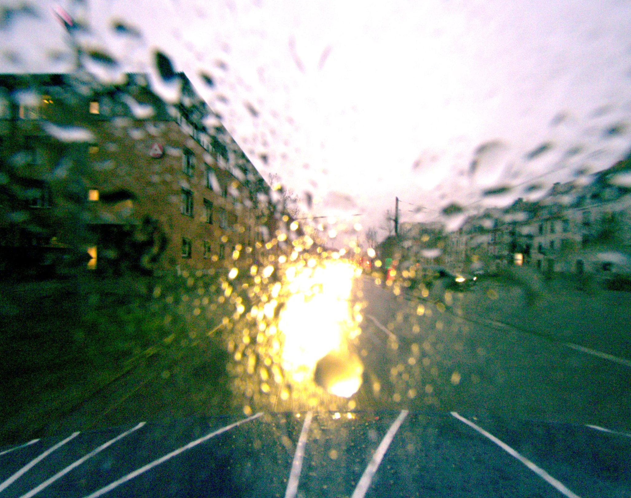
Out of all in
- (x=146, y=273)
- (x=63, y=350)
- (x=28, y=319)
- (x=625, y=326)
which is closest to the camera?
(x=63, y=350)

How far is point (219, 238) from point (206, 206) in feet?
12.1

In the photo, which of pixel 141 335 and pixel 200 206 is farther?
pixel 200 206

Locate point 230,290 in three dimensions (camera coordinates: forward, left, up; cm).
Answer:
(1453, 449, -221)

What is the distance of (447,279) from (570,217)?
4584cm

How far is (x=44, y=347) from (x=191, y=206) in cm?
2046

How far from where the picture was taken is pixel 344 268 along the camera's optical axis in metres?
40.2

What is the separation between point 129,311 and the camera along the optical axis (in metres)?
7.80

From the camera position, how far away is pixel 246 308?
382 inches

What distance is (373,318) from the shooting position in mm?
8280

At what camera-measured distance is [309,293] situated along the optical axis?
50.3 feet

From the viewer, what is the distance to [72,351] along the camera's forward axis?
4051 millimetres

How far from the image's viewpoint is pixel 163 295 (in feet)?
37.0

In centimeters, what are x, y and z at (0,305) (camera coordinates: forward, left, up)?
(784, 915, -164)

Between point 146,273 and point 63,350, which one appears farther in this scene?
point 146,273

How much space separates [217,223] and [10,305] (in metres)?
20.2

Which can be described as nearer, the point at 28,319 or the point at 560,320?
the point at 28,319

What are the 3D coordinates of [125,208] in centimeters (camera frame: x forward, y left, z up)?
(1989, 1352, 281)

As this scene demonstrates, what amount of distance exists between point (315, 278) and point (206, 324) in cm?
989

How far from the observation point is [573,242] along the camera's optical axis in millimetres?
45936

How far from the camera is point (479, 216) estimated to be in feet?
268

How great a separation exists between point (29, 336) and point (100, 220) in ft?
59.8

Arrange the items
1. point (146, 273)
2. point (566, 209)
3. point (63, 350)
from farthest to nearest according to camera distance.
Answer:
1. point (566, 209)
2. point (146, 273)
3. point (63, 350)
